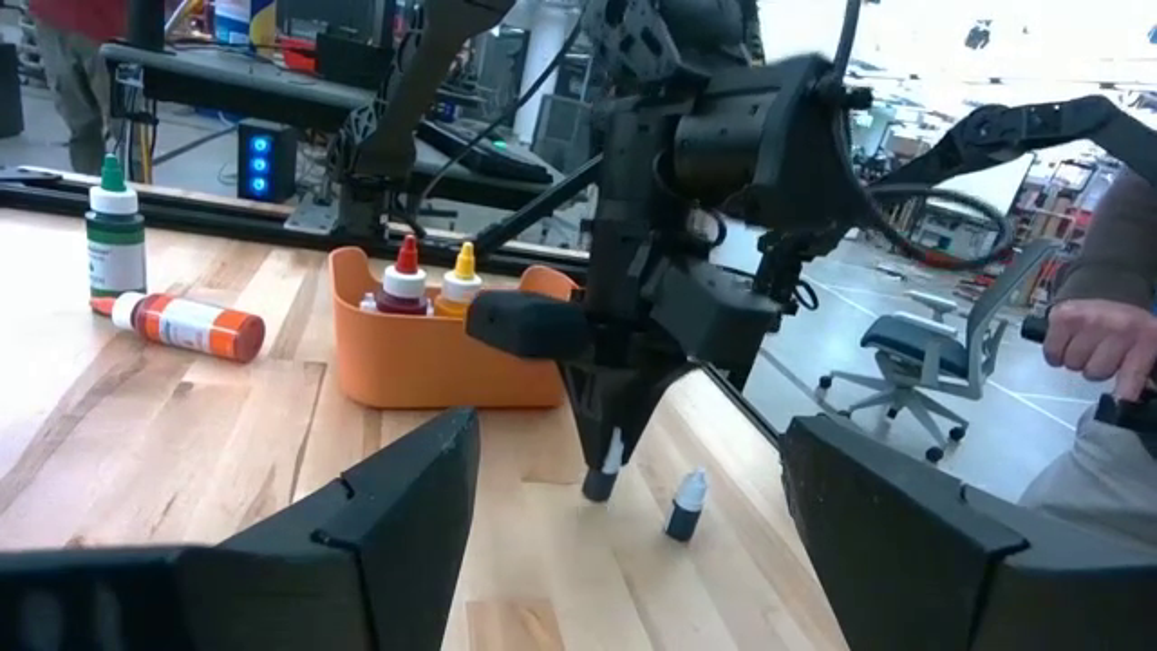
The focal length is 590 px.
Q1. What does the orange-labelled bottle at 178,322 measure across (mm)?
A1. 33 mm or so.

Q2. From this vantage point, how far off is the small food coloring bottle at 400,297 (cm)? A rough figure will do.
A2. The camera is 44 cm from the small food coloring bottle at 400,297.

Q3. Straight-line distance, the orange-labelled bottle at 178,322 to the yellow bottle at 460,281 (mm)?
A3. It's about 208 mm.

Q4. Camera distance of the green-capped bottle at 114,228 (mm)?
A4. About 444 mm.

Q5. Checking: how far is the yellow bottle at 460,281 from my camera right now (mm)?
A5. Looks like 444 mm.

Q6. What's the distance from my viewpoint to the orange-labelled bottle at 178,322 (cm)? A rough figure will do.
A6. 43 cm or so.

